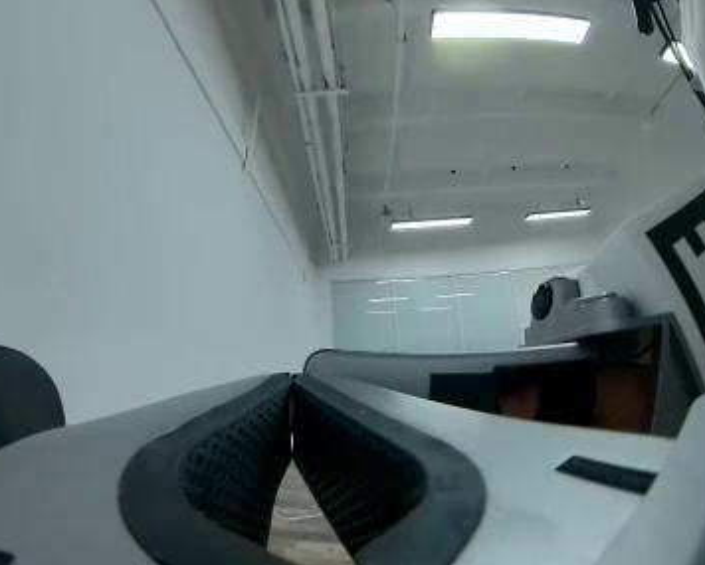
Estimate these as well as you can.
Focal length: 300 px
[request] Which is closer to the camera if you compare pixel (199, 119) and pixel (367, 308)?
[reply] pixel (199, 119)
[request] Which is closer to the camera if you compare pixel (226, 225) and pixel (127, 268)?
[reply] pixel (127, 268)
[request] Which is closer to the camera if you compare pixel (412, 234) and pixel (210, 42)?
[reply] pixel (210, 42)
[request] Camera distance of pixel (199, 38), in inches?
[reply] 36.6
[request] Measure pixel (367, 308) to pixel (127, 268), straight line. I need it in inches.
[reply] 166.4
